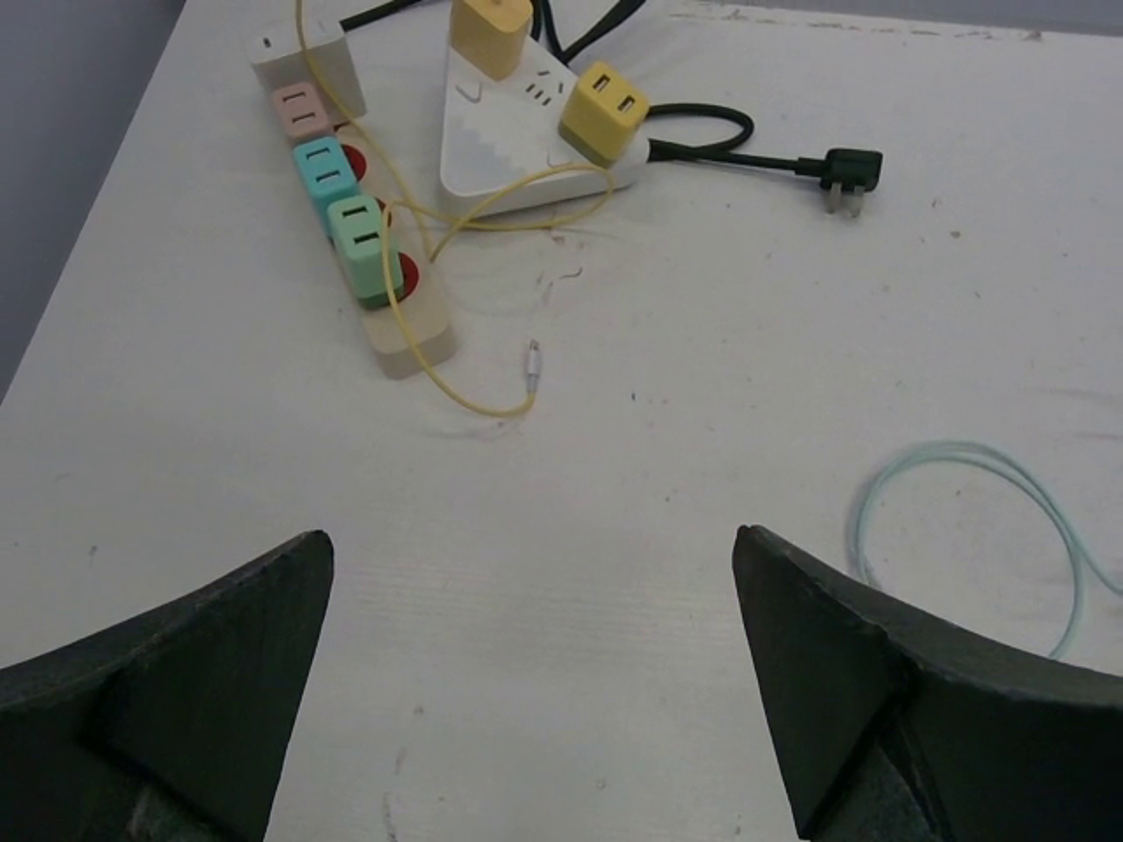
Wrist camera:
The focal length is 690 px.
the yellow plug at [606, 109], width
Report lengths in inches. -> 1.7 in
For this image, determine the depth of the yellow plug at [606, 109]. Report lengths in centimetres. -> 37.2 cm
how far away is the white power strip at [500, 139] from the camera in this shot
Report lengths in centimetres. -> 40.3 cm
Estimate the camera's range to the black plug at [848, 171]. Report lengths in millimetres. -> 425 mm
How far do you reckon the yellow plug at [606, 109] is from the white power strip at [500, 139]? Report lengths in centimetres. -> 6.8 cm
